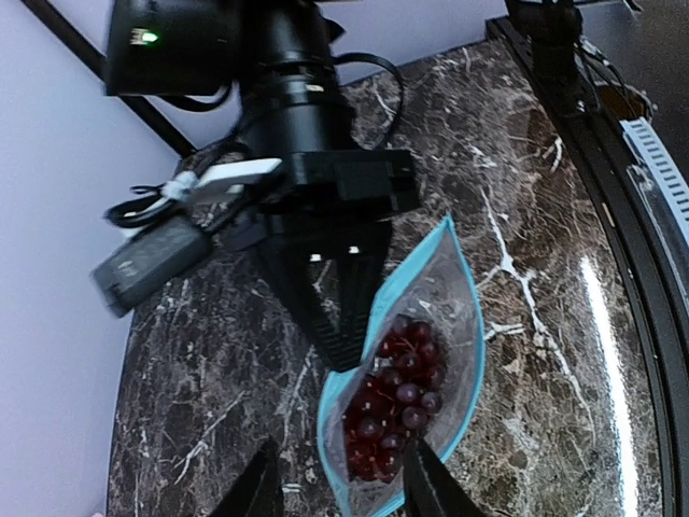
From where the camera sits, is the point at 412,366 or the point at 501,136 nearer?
the point at 412,366

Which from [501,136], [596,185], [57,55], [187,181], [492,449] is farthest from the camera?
[57,55]

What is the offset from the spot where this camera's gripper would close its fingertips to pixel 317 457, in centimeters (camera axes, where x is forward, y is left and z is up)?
(24.6, 2.1, -14.6)

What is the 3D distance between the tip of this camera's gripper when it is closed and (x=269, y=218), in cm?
10.3

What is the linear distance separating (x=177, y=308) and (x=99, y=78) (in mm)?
547

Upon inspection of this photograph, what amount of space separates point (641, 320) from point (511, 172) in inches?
8.62

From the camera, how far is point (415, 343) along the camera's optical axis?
1.063ft

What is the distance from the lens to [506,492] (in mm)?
246

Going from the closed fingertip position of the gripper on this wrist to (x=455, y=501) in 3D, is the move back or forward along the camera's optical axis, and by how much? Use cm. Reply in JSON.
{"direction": "back", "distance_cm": 3.1}

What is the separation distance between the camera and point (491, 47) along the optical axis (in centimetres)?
50.7

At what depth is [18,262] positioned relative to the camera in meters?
0.431

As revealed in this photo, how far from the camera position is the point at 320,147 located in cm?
16.7

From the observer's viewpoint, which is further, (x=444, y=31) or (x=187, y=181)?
(x=444, y=31)

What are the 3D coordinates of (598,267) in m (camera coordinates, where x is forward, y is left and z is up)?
(0.295, -0.255, -0.007)

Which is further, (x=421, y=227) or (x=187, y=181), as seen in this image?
(x=421, y=227)

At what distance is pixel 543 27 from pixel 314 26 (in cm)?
33.3

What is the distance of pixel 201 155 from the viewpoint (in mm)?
763

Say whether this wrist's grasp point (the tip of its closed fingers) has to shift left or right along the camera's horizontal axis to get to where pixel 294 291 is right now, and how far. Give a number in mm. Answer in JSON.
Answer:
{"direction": "left", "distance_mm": 21}

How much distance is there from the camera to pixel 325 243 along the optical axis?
0.556 feet

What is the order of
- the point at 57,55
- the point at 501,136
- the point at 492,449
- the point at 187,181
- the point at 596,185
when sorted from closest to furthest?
the point at 187,181, the point at 492,449, the point at 596,185, the point at 501,136, the point at 57,55

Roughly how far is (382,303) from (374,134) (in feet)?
1.255

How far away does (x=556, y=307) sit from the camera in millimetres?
301

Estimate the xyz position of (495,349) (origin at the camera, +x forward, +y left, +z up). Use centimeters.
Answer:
(31.2, -14.8, -8.2)

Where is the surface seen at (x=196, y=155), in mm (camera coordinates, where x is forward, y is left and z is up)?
(769, 312, 234)

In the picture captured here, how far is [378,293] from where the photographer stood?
0.207 metres

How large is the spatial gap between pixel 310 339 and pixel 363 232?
6.0 cm

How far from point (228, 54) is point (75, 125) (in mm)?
640
